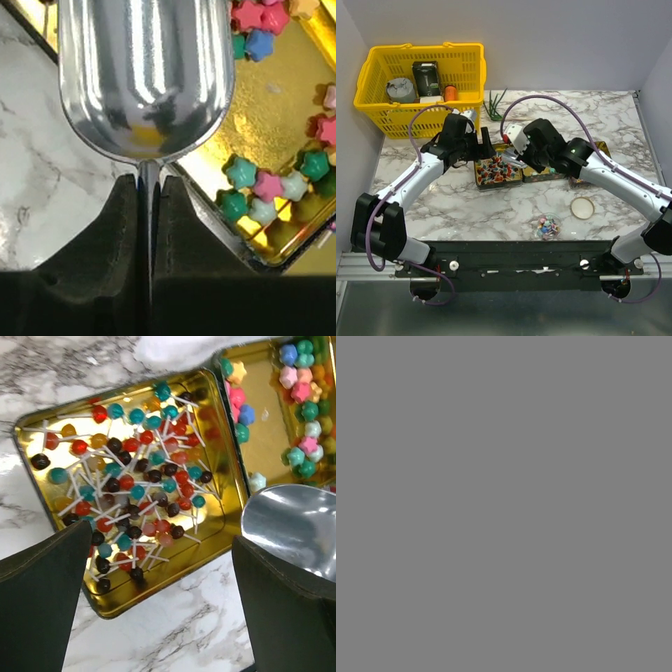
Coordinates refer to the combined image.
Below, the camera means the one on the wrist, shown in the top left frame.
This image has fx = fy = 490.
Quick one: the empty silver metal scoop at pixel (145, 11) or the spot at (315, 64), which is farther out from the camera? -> I think the spot at (315, 64).
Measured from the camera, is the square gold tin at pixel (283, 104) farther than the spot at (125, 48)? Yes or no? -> Yes.
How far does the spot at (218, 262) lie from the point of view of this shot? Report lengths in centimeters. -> 8.5 centimeters from the camera.
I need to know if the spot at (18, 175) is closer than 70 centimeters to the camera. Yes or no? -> Yes.
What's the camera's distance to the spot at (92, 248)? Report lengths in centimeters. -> It's about 9.2 centimeters away.
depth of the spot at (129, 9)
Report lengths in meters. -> 0.112 meters.
